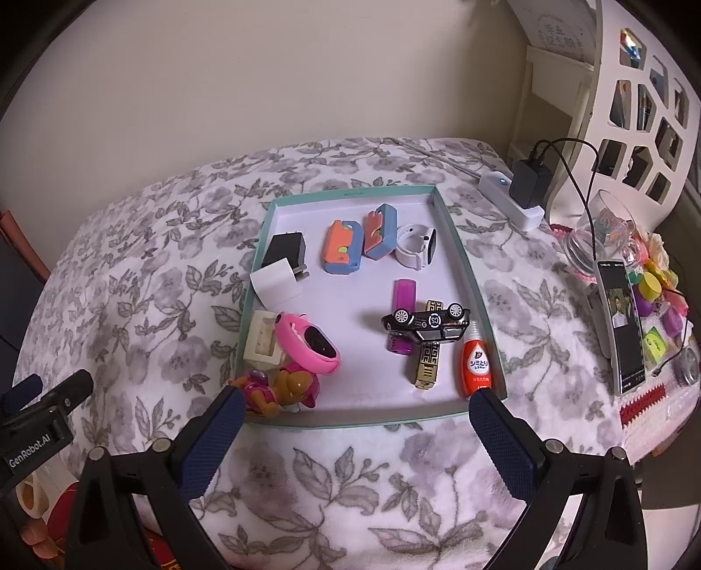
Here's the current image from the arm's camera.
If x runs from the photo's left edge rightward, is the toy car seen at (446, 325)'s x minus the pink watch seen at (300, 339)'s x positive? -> yes
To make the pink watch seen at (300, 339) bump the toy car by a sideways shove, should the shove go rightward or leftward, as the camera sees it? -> rightward
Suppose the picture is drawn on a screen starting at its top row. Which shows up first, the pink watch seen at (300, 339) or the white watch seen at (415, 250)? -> the white watch
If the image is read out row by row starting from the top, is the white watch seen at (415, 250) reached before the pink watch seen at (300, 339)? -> yes
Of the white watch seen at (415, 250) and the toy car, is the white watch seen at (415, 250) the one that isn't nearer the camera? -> yes
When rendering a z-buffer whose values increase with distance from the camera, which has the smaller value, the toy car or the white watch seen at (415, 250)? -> the toy car
